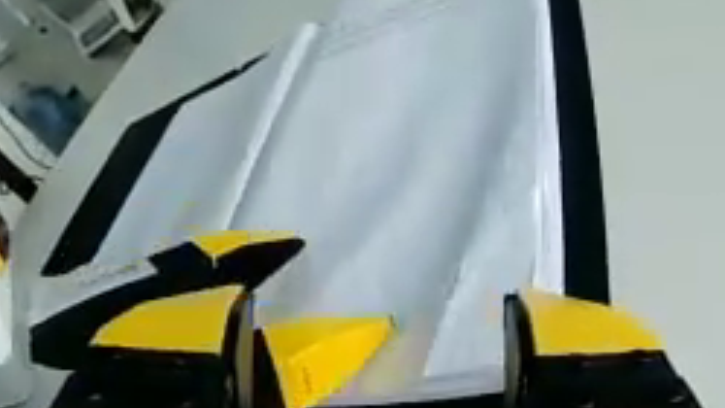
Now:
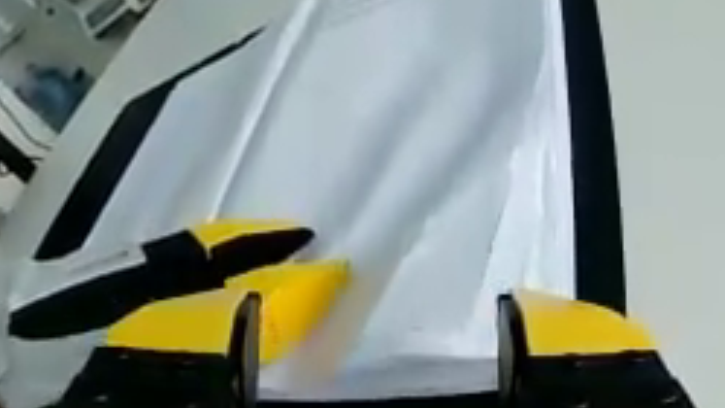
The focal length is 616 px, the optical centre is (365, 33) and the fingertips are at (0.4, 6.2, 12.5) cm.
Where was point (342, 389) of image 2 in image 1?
[348, 395]
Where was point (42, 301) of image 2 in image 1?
[57, 316]
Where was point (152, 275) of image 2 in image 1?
[159, 286]
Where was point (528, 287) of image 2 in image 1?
[534, 287]
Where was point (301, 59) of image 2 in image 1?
[303, 86]
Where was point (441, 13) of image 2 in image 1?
[438, 43]
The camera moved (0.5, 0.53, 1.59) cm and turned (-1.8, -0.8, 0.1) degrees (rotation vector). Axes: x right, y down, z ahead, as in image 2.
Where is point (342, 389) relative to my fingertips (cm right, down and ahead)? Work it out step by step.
In image 1: (348, 395)
Lens distortion: too large to triangulate
Estimated depth ≈ 17.7 cm
Right of the camera ≈ -0.8 cm
Down from the camera ≈ 11.6 cm
From the fingertips = (right, down, depth) - fingertips = (-0.8, 11.6, 17.7) - (0.4, 6.2, 12.5) = (-1.2, 5.4, 5.2) cm
If I closed now, would that point be between the fingertips? no
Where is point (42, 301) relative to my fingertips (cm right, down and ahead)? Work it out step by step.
In image 1: (57, 316)
Lens distortion: too large to triangulate
Estimated depth ≈ 18.6 cm
Right of the camera ≈ -11.8 cm
Down from the camera ≈ 9.7 cm
From the fingertips = (right, down, depth) - fingertips = (-11.8, 9.7, 18.6) - (0.4, 6.2, 12.5) = (-12.2, 3.5, 6.1) cm
If I closed now, would that point be between the fingertips? no
